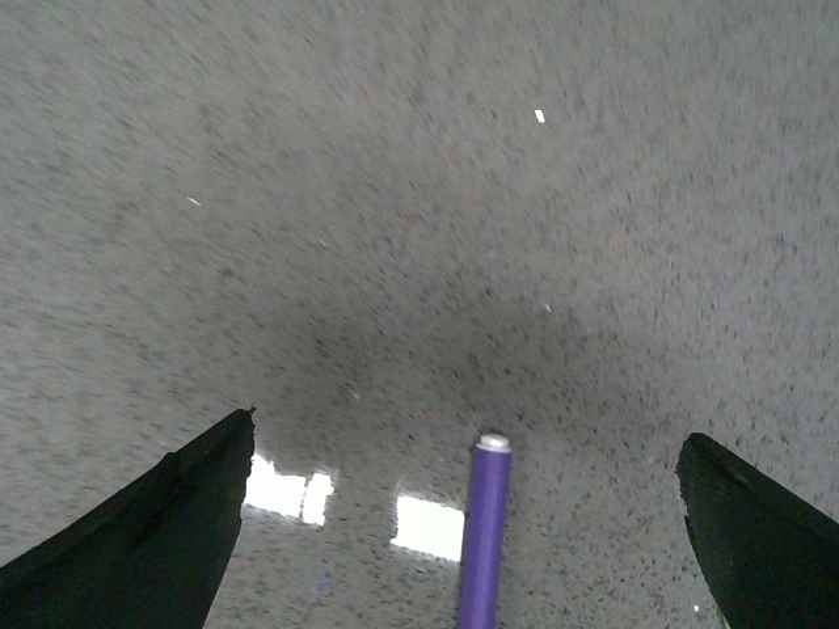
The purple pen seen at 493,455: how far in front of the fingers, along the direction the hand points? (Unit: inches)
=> That'd be 3.1 in.
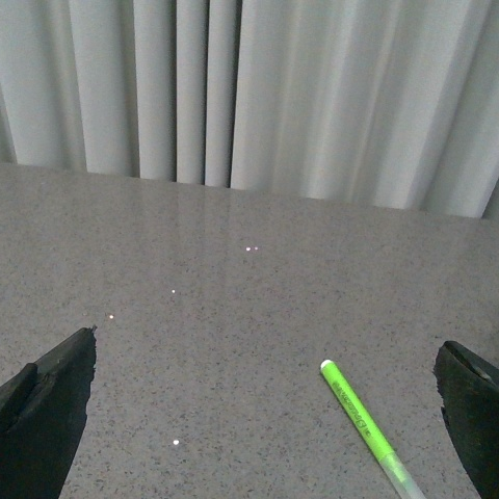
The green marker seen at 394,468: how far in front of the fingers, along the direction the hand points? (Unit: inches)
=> That'd be 4.1 in.
